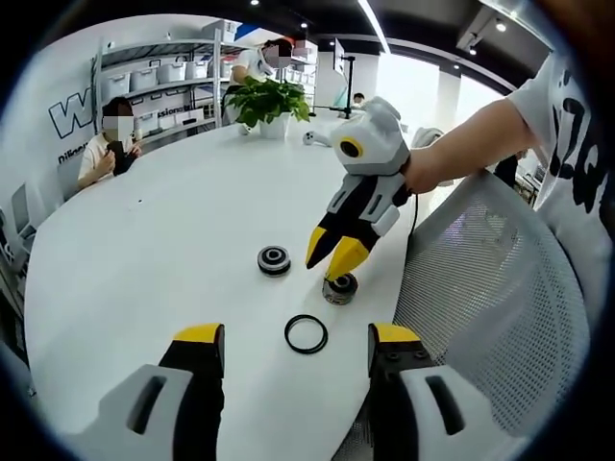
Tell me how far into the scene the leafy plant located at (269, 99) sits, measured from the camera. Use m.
Maybe 0.675 metres.

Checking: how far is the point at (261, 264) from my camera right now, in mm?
The point at (261, 264) sits about 248 millimetres away.

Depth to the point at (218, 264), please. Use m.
0.264 metres or so.

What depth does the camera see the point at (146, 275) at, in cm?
The point at (146, 275) sits about 23.1 centimetres away.

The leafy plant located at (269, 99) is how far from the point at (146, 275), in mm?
Roughly 750 millimetres in a straight line.

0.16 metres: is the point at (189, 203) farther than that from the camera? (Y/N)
Y

